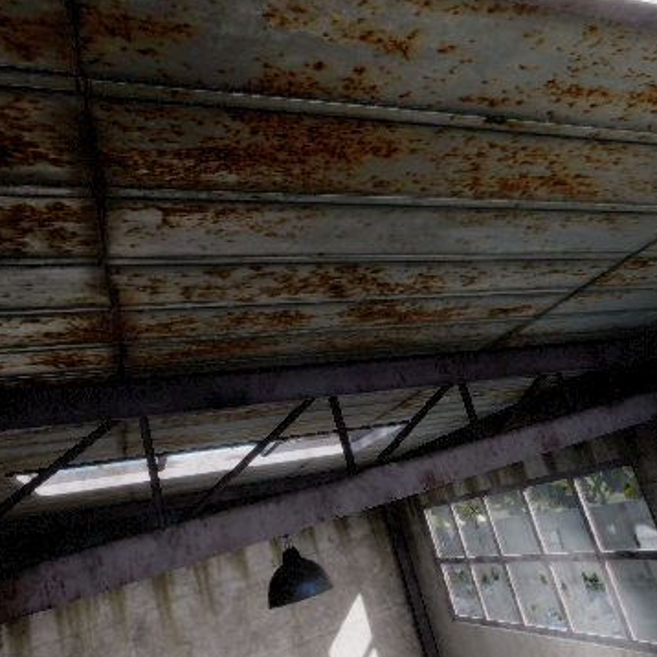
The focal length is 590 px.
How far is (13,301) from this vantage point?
8.46 ft

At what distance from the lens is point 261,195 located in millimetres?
2091

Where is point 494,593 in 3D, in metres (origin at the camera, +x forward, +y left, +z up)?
(34.62, -10.07, -15.91)

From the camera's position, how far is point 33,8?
1.29m

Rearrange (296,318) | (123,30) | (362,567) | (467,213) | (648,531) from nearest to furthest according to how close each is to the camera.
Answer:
1. (123,30)
2. (467,213)
3. (296,318)
4. (362,567)
5. (648,531)

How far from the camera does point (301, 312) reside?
3.24 meters

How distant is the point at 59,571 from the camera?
3.40 metres

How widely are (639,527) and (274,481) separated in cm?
2325

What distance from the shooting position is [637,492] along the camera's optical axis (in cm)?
3194

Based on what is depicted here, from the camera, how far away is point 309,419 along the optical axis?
246 inches

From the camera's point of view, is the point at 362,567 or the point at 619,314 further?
the point at 362,567

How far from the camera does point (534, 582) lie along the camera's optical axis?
34122 millimetres

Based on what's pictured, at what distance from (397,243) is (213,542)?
7.30 ft

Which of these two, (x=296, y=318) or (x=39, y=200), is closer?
(x=39, y=200)

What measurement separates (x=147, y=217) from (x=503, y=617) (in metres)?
32.1

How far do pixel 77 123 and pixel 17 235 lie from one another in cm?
66

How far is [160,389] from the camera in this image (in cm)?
390

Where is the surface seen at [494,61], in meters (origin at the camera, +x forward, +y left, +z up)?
(1.62, -0.47, 0.75)

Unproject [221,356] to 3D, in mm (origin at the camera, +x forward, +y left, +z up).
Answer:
(3742, 657, -174)

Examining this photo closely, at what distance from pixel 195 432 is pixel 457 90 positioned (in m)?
4.75

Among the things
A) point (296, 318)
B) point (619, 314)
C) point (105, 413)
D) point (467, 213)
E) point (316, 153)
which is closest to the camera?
point (316, 153)

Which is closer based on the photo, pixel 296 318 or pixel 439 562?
pixel 296 318

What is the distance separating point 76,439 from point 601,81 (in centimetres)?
490
